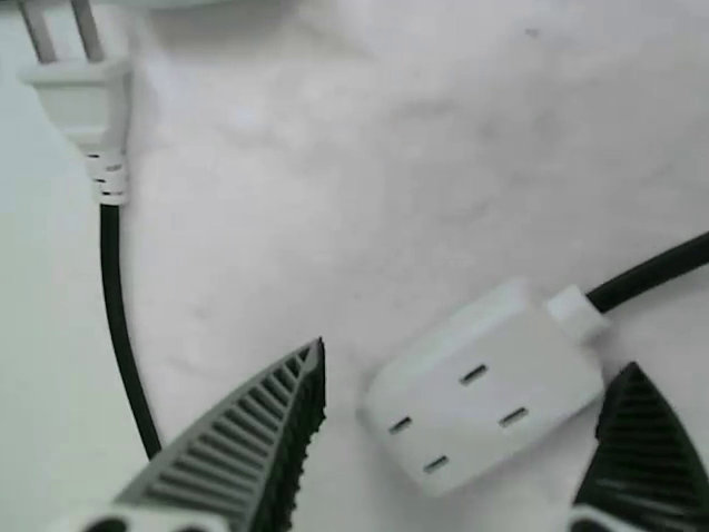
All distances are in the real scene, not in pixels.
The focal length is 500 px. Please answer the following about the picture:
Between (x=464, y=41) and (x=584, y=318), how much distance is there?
6.4 cm

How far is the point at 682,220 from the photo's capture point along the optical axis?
0.340 ft

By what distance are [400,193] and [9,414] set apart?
189 millimetres

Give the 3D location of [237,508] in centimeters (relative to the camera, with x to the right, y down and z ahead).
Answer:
(-1.8, 3.8, 7.9)

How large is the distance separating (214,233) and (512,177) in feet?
0.269

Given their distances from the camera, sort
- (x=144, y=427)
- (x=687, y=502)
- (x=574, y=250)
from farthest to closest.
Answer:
(x=144, y=427) → (x=574, y=250) → (x=687, y=502)

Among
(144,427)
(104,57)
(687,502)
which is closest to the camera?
(687,502)

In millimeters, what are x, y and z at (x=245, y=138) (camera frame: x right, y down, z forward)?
(-28, -33, 131)

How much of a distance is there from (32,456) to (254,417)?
0.166 m

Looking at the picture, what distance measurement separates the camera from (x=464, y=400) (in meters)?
0.116

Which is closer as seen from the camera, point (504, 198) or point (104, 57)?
point (504, 198)

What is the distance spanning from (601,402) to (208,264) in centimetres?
11.0

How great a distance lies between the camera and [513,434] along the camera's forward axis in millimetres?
115

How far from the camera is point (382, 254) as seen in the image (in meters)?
0.128

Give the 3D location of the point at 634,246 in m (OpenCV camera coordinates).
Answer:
(0.060, -0.004, 0.108)

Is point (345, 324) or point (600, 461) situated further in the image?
point (345, 324)

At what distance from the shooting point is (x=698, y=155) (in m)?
0.100

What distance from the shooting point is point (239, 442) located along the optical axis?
0.092m

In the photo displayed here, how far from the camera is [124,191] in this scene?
5.87 inches

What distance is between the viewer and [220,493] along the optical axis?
3.19 inches

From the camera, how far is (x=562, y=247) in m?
0.113

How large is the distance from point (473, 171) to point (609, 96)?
0.030 meters

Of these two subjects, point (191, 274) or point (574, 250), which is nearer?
point (574, 250)
